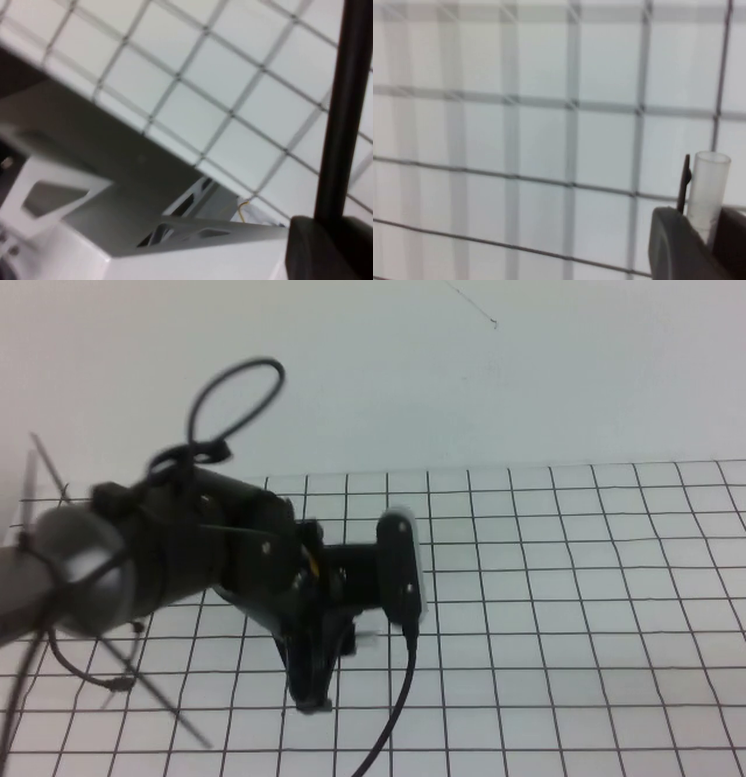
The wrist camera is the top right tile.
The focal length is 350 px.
Query: i need the depth for the surface at x=596, y=194
[centimetres] A rough figure will do.
Result: 26
Query: Tell me the distance from the camera to the surface at x=529, y=231. [centimetres] A rough figure will do.
Result: 29
Query: closest to cam between the surface at x=704, y=80 and the surface at x=512, y=128?
Result: surface at x=704, y=80
Query: Range to the surface at x=463, y=193, in centimetres? A rough figure will do.
Result: 30
Query: Report the point-to-point distance between the surface at x=561, y=128 and the surface at x=704, y=80. [centimetres] A rough figure will do.
Result: 10
Query: Give me the range from the camera to the surface at x=461, y=44. [centimetres] A rough figure will do.
Result: 29
Query: Guess how far the surface at x=561, y=128 is from the lens. [centimetres] A rough figure will do.
Result: 27
